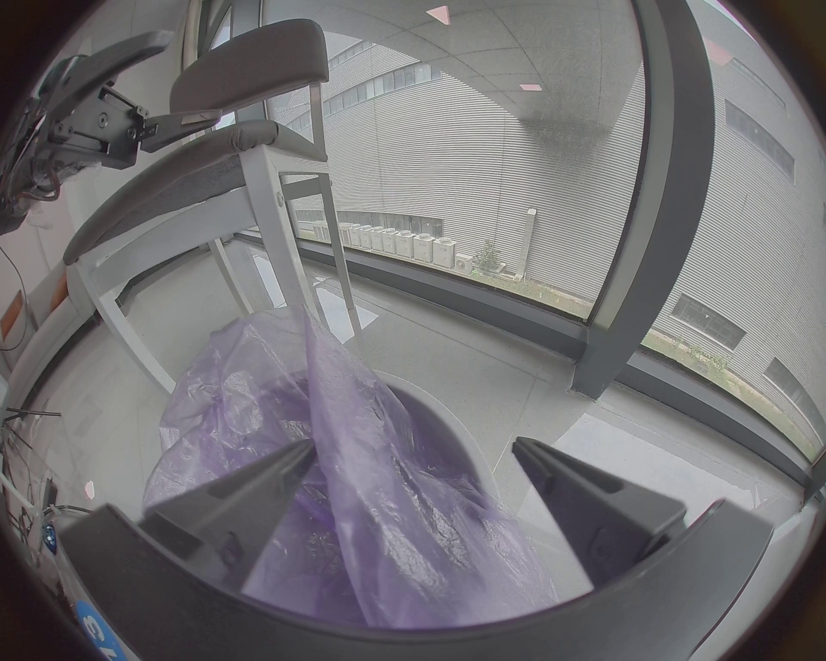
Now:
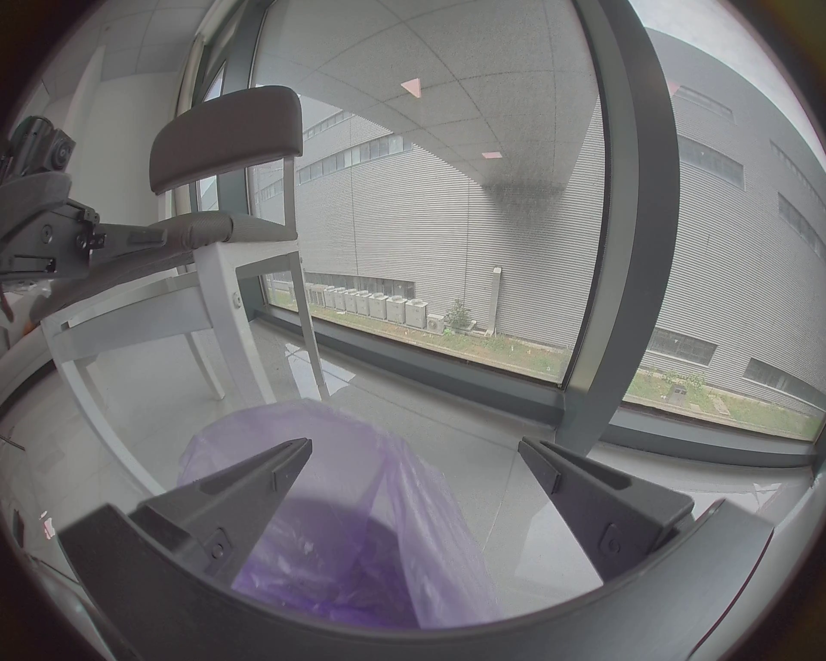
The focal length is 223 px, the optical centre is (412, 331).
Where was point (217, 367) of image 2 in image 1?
[250, 298]
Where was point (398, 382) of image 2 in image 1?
[425, 306]
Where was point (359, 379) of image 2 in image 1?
[388, 303]
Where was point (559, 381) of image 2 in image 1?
[584, 317]
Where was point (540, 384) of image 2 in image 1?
[566, 318]
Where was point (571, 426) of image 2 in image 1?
[589, 362]
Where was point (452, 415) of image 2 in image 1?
[477, 338]
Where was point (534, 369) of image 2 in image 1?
[561, 307]
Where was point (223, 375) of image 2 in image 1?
[256, 304]
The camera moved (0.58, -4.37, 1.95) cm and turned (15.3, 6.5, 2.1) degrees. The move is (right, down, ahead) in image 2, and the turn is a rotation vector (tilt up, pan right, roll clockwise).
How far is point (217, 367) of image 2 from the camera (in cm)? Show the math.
In image 1: (250, 298)
Lens distortion: too large to triangulate
Depth ≈ 68.2 cm
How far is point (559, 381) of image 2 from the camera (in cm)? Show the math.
In image 1: (584, 317)
Lens distortion: too large to triangulate
Depth ≈ 48.3 cm
